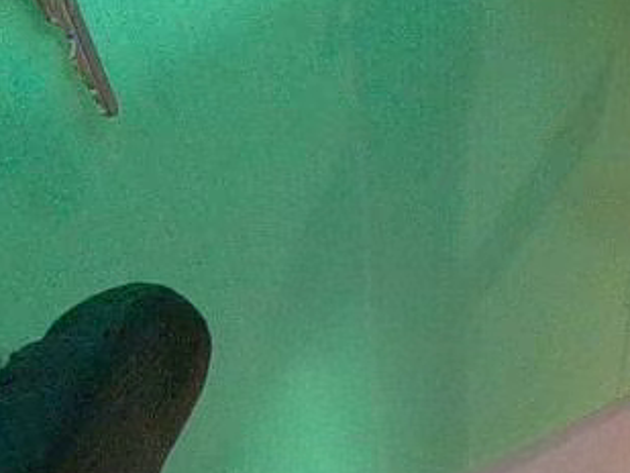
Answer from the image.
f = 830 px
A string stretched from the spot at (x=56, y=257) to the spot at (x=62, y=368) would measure 0.142 meters.
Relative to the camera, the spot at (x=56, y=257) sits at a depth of 0.215 meters.
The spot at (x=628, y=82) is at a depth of 0.271 meters.
